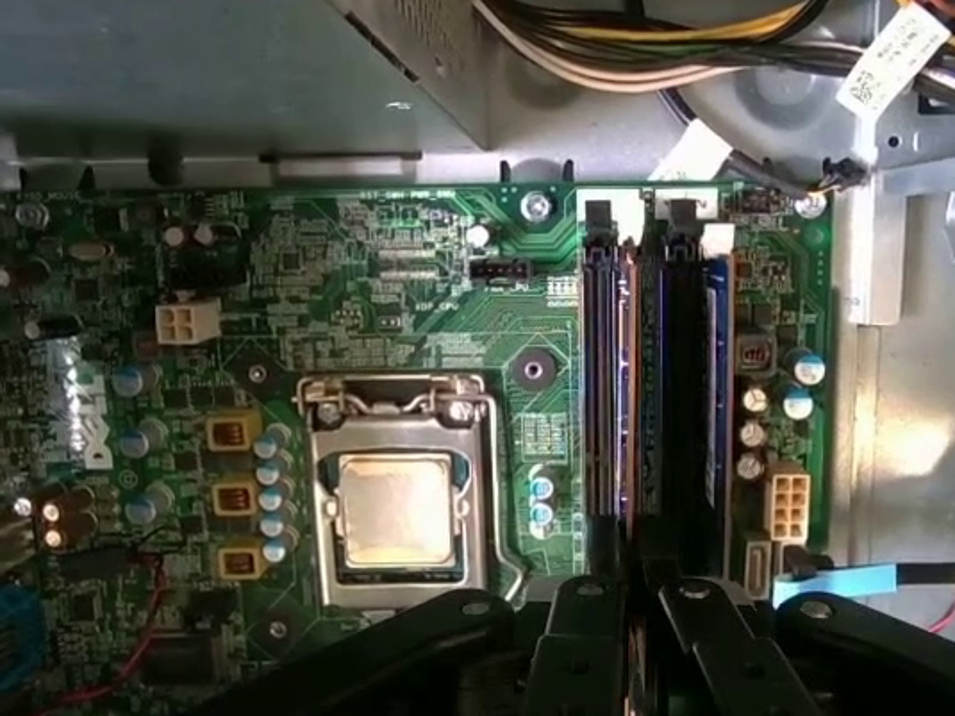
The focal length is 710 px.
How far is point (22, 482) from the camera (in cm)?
19.4
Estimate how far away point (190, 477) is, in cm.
19.4
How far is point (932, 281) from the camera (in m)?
0.204
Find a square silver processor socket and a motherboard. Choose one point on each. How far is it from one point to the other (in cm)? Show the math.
Square silver processor socket: at (395, 497), depth ≈ 19.1 cm
Motherboard: at (298, 415), depth ≈ 19.1 cm
Offset in the image plane ≈ 3.4 cm
Depth offset = 19.1 - 19.1 = 0.0 cm
Straight-line distance = √(offset in the image plane² + depth offset²) = √(3.4² + 0.0²) = 3.4 cm
